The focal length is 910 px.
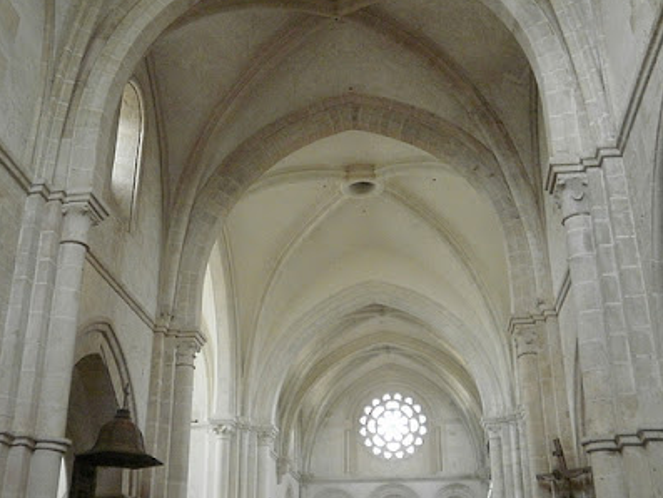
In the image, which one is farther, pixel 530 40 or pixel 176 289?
pixel 176 289

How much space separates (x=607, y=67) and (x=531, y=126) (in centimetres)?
524

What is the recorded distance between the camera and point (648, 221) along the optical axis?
8.64 meters

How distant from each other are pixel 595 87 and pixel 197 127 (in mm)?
7761

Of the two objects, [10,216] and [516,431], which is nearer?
[10,216]

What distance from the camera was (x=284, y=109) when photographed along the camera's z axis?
16.7 metres

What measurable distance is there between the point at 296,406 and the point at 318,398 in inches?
153

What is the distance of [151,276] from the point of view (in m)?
14.7

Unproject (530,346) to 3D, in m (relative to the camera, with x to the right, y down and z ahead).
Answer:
(3.16, 1.55, 14.75)

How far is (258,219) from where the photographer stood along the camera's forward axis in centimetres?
2094

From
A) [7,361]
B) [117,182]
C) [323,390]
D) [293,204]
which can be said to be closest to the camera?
[7,361]

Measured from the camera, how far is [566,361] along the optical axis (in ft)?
44.0

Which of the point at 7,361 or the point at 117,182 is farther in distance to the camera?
the point at 117,182

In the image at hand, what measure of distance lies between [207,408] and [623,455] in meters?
16.5

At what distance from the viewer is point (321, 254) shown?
23064mm

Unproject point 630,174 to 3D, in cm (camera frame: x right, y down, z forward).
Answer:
(301, -75, 931)

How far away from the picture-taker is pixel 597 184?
9611 mm

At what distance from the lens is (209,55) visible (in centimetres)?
1507

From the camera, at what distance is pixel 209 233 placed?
1600 cm

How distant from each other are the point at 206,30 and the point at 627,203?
26.1 feet

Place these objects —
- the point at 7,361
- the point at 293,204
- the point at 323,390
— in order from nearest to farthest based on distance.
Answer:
the point at 7,361, the point at 293,204, the point at 323,390

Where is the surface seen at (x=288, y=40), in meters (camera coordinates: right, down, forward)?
(-0.74, -3.54, 15.33)

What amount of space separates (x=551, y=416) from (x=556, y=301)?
1758mm
